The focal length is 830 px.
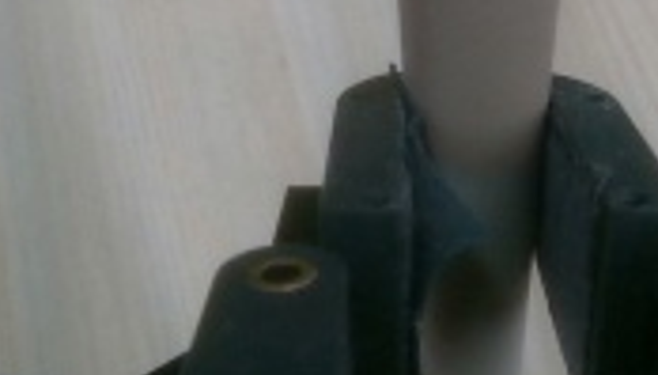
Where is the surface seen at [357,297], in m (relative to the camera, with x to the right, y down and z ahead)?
(0.003, 0.010, 0.076)

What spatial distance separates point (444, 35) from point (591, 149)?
0.02m

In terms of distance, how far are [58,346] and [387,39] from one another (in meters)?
0.12

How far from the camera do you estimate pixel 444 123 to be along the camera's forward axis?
8.9cm

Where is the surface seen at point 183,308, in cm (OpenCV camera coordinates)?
(-3.6, 3.0, 21.6)

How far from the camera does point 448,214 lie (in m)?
0.09

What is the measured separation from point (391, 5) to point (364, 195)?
0.622 feet

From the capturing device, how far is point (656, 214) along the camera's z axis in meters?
0.07

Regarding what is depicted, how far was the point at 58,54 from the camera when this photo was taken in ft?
0.75

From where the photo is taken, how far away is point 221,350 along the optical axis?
0.207 feet

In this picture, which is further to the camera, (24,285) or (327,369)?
(24,285)

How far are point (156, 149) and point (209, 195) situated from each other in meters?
0.02

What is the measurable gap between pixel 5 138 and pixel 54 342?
5.4cm

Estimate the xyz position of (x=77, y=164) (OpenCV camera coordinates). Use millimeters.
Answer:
(-65, -7, 221)

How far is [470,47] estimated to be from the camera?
0.08 m

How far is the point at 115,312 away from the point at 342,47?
0.10 meters

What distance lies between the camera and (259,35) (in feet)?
0.80

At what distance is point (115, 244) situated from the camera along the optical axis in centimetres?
21.7

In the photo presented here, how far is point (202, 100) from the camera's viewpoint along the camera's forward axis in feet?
0.77

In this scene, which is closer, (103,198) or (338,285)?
(338,285)

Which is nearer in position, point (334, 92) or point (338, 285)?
point (338, 285)
